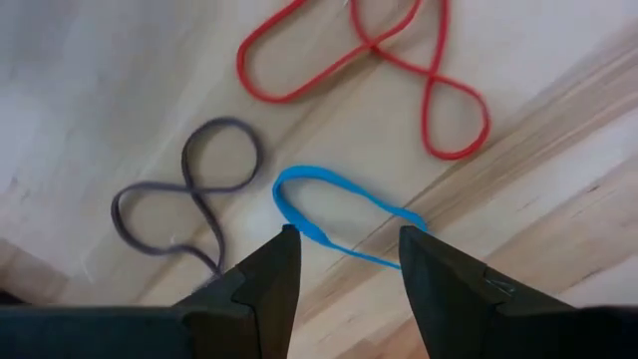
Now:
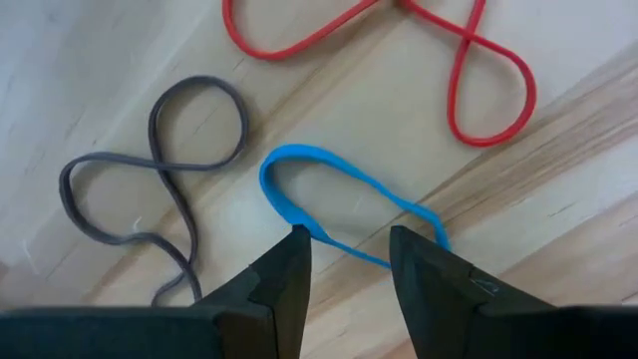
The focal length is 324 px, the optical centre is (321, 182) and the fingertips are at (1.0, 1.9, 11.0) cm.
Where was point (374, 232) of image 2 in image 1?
[369, 234]
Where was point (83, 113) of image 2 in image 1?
[128, 152]
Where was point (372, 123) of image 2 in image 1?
[360, 146]
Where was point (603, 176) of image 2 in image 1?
[553, 178]
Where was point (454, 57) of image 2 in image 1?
[422, 92]
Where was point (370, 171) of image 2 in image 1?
[360, 183]
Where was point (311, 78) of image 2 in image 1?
[309, 114]
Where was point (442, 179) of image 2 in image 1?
[421, 188]
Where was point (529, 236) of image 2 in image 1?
[499, 230]
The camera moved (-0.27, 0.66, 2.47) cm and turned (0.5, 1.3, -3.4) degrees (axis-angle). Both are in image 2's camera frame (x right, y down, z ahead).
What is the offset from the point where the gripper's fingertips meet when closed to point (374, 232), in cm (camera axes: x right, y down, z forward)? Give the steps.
Same point in image 1: (369, 234)
Lens distortion: small
Corrected for the turn = (369, 234) rotated by (-0.5, -1.3, 3.4) degrees = (358, 239)
Parallax in x = 358 - 374 = -16 px
Pixels from centre = 358 - 321 = 37 px
Depth = (focal length * move right - pixels from centre * move ahead) / parallax = (324 * (-0.27) - 37 * 2.47) / (-16) = (-87.48 - 91.39) / (-16) = -178.87 / (-16) = 11.2 cm
Right of the camera = (x - centre x) * depth / focal length = (374 - 321) * 11.2 / 324 = 1.8 cm
Down from the camera = (y - centre y) * depth / focal length = (232 - 182) * 11.2 / 324 = 1.7 cm
From the fingertips = (right, down, depth) - fingertips = (1.8, 1.7, 11.2) - (1.0, 1.9, 11.0) = (0.8, -0.2, 0.2) cm
Is that point where the fingertips would close? yes
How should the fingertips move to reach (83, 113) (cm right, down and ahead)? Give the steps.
Same point in image 1: (128, 152)
Lens distortion: small
Corrected for the turn = (128, 152) rotated by (-0.5, -1.3, 3.4) degrees = (120, 143)
Parallax in x = 120 - 83 = 37 px
Pixels from centre = 120 - 321 = -201 px
Depth = (focal length * move right - pixels from centre * move ahead) / parallax = (324 * (-0.27) - (-201) * 2.47) / 37 = (-87.48 - (-496.47)) / 37 = 408.99 / 37 = 11.1 cm
Right of the camera = (x - centre x) * depth / focal length = (83 - 321) * 11.1 / 324 = -8.2 cm
Down from the camera = (y - centre y) * depth / focal length = (113 - 182) * 11.1 / 324 = -2.4 cm
From the fingertips = (right, down, depth) - fingertips = (-8.2, -2.4, 11.1) - (1.0, 1.9, 11.0) = (-9.2, -4.3, 0.1) cm
Is that point where the fingertips would close? no
